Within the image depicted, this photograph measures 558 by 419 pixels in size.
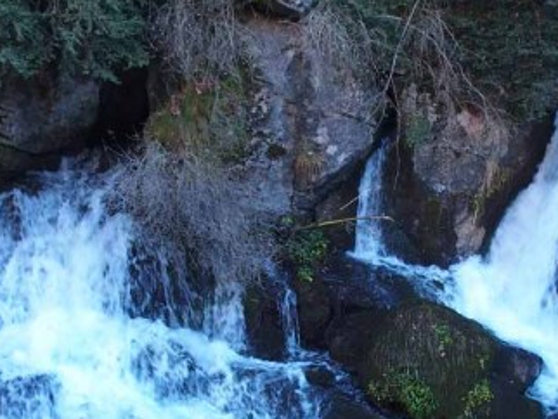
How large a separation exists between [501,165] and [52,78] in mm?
3728

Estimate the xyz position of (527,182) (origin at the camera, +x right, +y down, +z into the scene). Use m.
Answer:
(2.23, -0.24, 7.71)

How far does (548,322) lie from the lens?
6965 millimetres

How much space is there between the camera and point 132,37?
6861mm

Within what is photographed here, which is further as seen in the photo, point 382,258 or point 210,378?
point 382,258

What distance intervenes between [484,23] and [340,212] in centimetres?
203

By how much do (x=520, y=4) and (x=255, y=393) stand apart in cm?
405

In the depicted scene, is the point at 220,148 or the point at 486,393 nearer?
the point at 486,393

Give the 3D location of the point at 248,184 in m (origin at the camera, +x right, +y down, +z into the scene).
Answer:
(-0.23, -0.19, 6.83)

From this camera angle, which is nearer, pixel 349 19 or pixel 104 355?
pixel 104 355

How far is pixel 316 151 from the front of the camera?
23.1 ft

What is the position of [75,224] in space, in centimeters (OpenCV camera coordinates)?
(-152, 12, 669)

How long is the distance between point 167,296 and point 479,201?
2800mm

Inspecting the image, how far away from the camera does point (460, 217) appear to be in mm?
7332

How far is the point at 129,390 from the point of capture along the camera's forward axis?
5.74m

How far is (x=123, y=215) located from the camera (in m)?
6.56

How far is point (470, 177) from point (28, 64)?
361 centimetres

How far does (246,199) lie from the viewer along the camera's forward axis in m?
6.69

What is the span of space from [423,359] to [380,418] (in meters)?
0.58

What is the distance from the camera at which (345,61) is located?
23.3 ft

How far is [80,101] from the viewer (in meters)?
6.91
